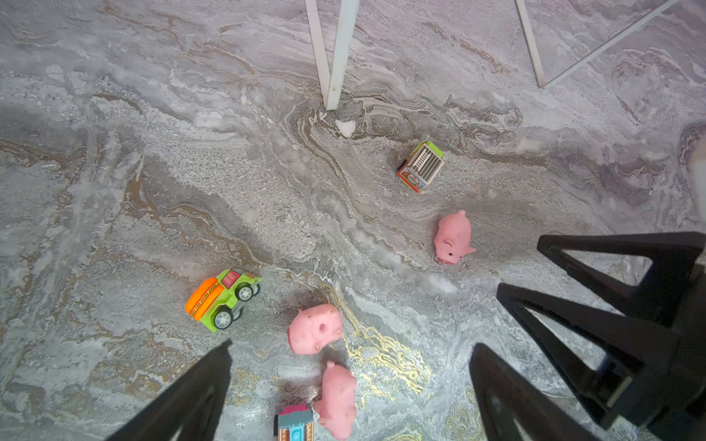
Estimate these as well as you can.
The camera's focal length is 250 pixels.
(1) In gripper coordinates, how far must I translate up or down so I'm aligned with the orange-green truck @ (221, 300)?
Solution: Down by 4.9 cm
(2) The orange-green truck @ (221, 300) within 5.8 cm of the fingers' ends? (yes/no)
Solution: No
